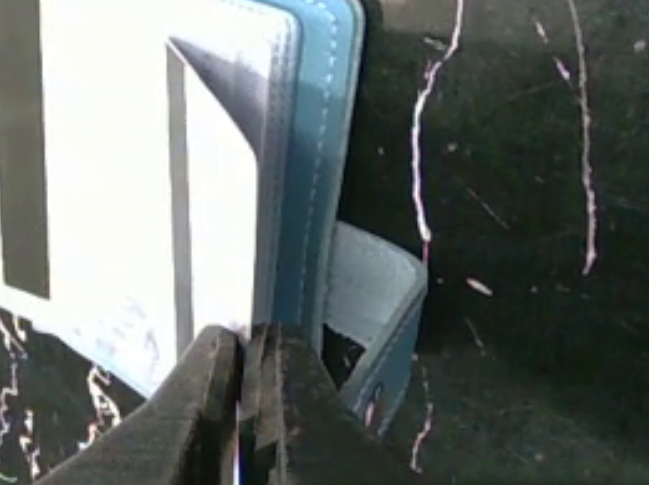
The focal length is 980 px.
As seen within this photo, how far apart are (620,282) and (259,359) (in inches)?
2.10

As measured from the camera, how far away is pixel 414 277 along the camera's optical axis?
163 mm

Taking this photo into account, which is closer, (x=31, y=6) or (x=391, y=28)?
(x=391, y=28)

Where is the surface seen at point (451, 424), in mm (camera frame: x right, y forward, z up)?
(22, 174, -32)

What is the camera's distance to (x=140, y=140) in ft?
0.61

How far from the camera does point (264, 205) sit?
0.17 meters

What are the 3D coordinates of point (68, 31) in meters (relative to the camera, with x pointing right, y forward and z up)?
(-0.048, 0.183, 0.040)

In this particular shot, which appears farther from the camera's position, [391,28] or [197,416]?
[391,28]

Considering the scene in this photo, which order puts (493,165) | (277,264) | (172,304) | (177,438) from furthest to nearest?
(172,304) → (277,264) → (493,165) → (177,438)

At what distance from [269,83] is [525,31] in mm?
44

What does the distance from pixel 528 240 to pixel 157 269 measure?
80mm

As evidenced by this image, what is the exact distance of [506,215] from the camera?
0.15 meters

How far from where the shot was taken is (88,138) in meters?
0.19

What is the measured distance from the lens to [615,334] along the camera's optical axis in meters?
0.15

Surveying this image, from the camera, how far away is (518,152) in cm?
14.5

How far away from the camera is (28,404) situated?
0.26 meters

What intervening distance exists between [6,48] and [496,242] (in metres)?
0.11

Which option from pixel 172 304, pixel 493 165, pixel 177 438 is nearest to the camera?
pixel 177 438

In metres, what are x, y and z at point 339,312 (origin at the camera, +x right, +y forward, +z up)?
(0.003, 0.178, -0.013)

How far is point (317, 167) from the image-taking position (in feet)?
0.54

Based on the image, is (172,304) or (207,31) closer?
(207,31)
